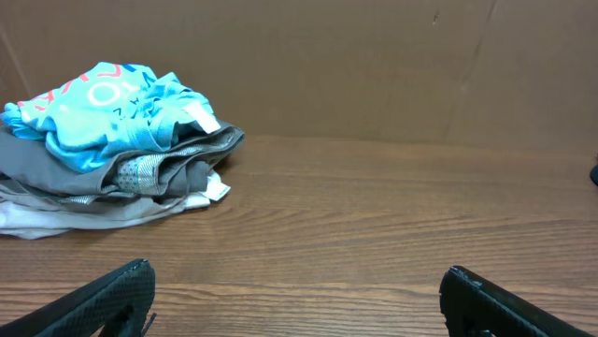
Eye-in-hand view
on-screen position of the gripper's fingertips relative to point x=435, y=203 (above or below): below
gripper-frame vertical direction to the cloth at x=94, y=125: down
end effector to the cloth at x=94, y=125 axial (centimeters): 24.4
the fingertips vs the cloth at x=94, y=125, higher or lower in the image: lower
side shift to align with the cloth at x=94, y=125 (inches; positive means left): 8.8
